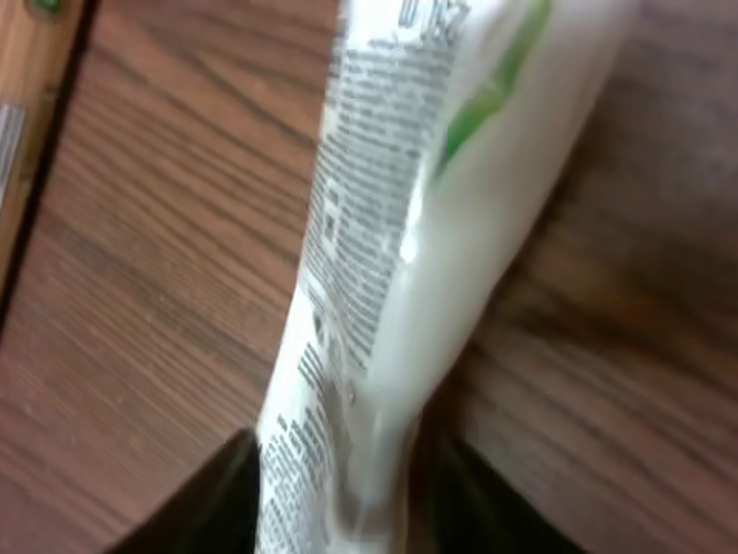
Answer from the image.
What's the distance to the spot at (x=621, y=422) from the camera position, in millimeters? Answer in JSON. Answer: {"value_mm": 118}
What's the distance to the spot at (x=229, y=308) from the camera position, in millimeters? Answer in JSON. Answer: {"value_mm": 152}
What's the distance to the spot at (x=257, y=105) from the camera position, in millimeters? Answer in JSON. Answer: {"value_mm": 135}
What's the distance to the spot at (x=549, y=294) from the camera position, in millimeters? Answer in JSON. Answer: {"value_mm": 118}
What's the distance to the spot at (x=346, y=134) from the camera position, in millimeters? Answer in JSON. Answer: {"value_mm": 91}
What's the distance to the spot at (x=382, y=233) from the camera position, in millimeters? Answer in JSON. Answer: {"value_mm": 87}
